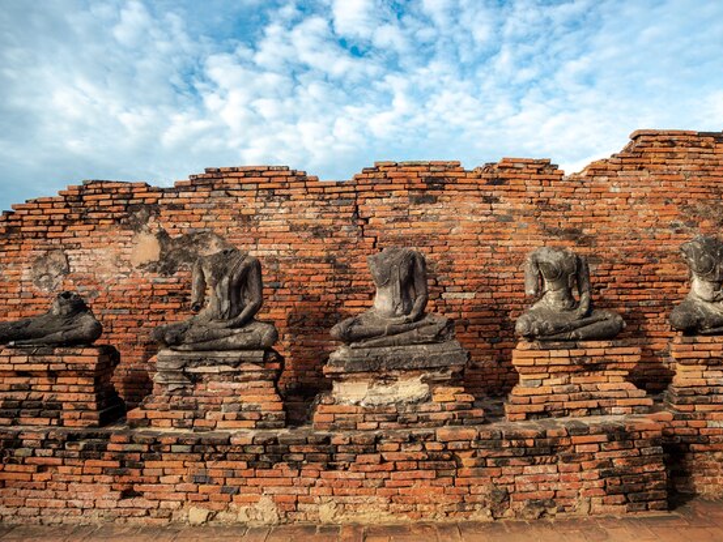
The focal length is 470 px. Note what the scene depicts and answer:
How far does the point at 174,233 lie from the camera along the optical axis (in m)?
6.73

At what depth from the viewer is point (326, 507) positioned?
4.23 metres

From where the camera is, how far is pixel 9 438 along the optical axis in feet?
15.0

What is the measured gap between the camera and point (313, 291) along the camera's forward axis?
6.53m

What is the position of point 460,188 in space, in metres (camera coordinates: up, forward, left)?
(1.18, 6.63, -1.42)

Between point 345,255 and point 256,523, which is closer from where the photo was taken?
point 256,523

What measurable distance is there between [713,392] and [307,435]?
421cm

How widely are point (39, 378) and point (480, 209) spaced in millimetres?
5627

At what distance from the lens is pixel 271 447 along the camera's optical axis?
431 cm

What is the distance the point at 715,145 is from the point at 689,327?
336cm

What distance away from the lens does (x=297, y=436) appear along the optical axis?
433cm

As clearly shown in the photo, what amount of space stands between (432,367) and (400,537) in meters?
1.51

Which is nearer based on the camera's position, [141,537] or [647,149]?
[141,537]

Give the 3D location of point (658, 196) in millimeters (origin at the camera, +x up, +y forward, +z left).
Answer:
(1070, 6571, -4258)

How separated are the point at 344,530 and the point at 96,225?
17.6 feet

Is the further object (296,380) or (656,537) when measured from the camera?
(296,380)

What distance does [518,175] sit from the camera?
666 cm

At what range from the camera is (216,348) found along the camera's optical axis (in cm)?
484

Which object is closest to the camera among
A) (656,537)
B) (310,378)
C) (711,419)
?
(656,537)

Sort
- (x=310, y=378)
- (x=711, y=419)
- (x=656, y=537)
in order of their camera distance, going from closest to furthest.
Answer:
(x=656, y=537) < (x=711, y=419) < (x=310, y=378)

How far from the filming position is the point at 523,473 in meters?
4.23

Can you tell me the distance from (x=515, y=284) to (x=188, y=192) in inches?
189

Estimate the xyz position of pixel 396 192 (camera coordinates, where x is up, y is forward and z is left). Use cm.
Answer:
(112, 664, -51)
